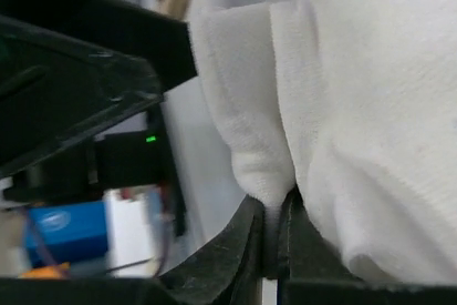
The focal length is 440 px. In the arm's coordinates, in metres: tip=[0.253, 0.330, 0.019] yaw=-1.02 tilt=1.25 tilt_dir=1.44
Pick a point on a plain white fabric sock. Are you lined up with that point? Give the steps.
Plain white fabric sock: pixel (442, 93)
Where the gripper would land if lowered straight down: (286, 199)
Gap right in the image ≈ 0.068 m
Gap up in the image ≈ 0.044 m
Image right, in the arm's axes = (cos(yaw), sin(yaw)) = (cos(-1.02), sin(-1.02)) = (0.523, -0.852)
Image up, in the arm's axes = (-sin(yaw), cos(yaw)) = (0.852, 0.523)
Move = gap right * image right + gap up * image up = 0.068 * (0.523, -0.852) + 0.044 * (0.852, 0.523) = (0.073, -0.035) m
Target = tip + move = (0.253, 0.330) + (0.073, -0.035) = (0.326, 0.295) m
Distance to move = sqrt(0.073^2 + (-0.035)^2) = 0.081 m
Lined up (within 0.02 m)? 0.081 >= 0.02, so no
